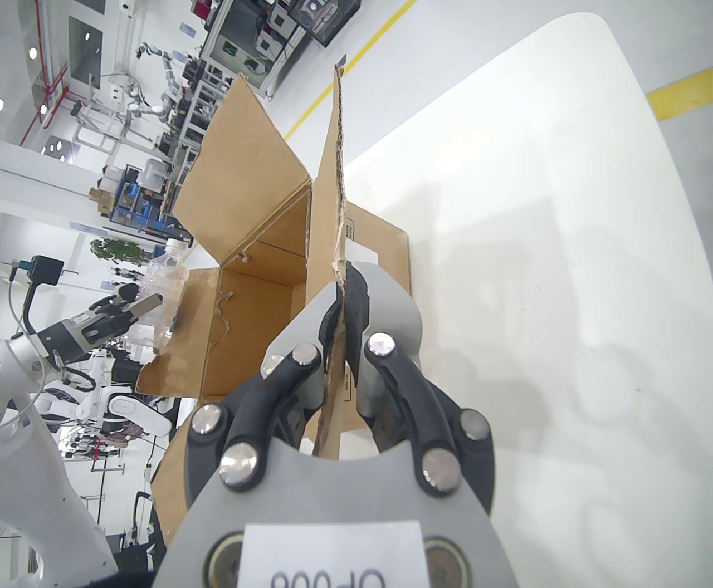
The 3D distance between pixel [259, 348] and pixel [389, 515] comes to 0.489 metres.
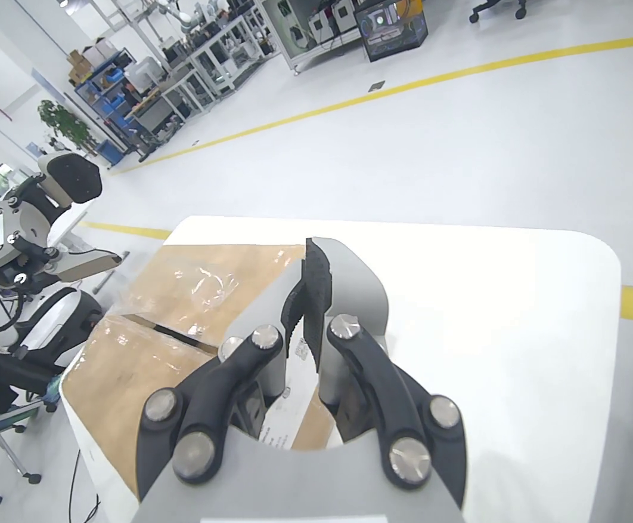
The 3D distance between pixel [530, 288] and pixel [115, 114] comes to 6.634 metres.
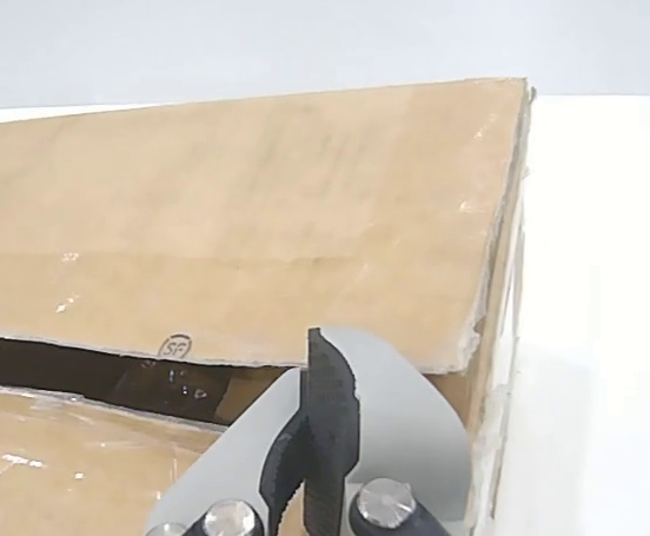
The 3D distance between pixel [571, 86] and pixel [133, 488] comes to 1.366 metres.
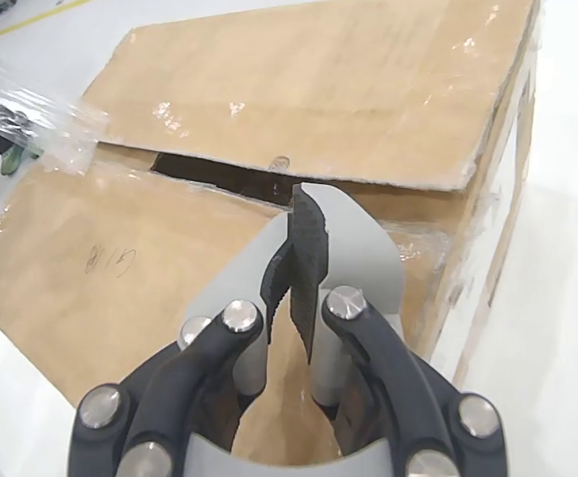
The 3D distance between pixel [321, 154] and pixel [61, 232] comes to 0.178 metres.
